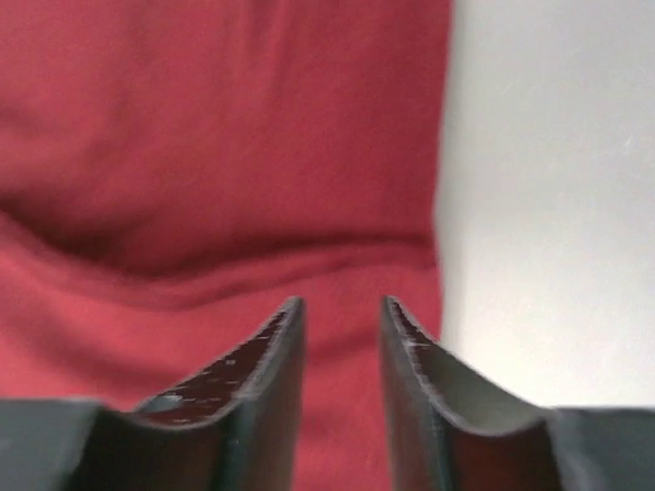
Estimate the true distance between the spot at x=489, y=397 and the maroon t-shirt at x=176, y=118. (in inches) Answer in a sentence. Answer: The vector from the spot at x=489, y=397 to the maroon t-shirt at x=176, y=118 has a length of 5.7 in.
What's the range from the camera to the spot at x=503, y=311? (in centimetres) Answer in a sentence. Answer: The estimated depth of the spot at x=503, y=311 from the camera is 17.5 cm.
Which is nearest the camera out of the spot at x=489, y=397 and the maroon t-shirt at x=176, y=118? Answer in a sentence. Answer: Comparing the spot at x=489, y=397 and the maroon t-shirt at x=176, y=118, the smaller distance from the camera belongs to the spot at x=489, y=397.
